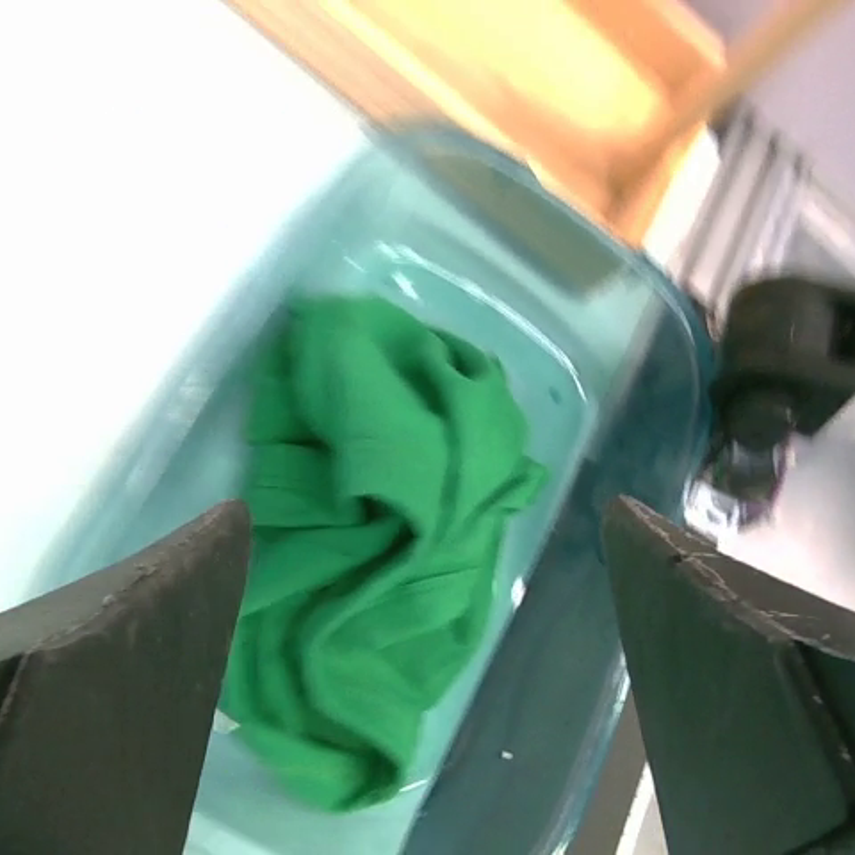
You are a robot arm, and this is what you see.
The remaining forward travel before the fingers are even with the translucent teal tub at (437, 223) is 11.7in.
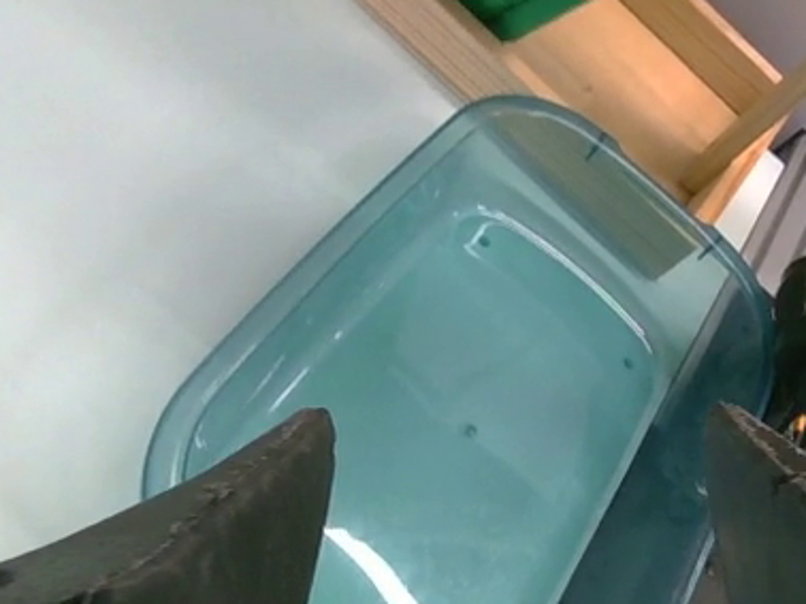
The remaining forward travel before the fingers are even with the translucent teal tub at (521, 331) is 10.3in.
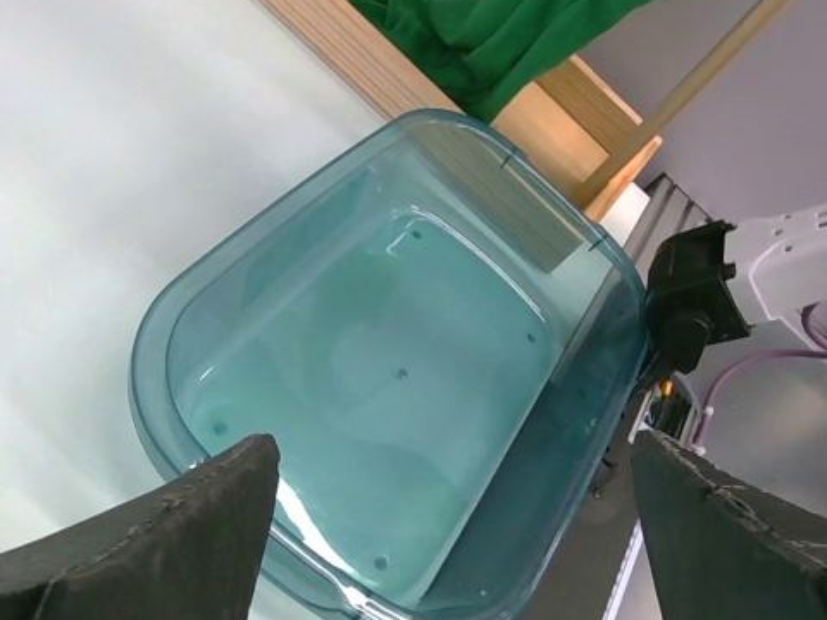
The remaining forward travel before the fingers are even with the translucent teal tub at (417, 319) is 10.9in.
